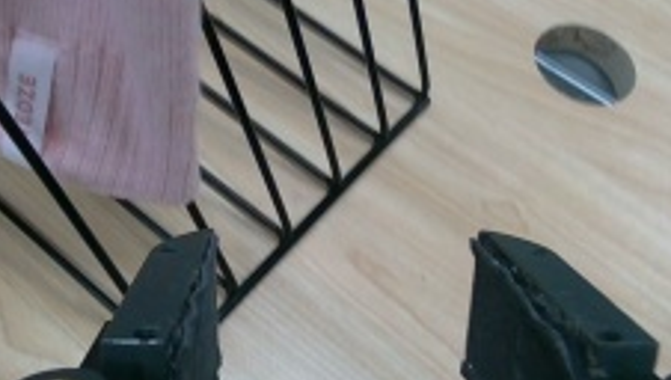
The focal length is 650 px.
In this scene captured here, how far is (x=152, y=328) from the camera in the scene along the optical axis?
71 mm

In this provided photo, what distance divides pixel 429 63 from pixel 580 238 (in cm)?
10.3

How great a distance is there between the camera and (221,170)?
0.853 feet

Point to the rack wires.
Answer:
(316, 63)

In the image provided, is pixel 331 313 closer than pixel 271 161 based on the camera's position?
Yes

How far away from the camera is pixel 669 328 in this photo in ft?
0.84

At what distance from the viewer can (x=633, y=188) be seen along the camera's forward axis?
0.29 metres

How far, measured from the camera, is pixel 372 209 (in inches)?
10.32

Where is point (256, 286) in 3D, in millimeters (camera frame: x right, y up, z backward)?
(-30, -36, -237)

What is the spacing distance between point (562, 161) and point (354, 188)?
9.4cm

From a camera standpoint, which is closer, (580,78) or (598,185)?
(598,185)

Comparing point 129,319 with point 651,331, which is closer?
point 129,319

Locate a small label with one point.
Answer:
(31,75)

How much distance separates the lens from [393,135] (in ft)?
0.92

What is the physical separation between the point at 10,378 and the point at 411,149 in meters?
0.18

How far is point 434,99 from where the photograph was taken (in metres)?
0.30

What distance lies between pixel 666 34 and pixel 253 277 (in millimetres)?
246

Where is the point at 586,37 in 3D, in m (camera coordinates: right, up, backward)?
(0.124, 0.075, -0.336)

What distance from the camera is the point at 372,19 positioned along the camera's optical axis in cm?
31.6
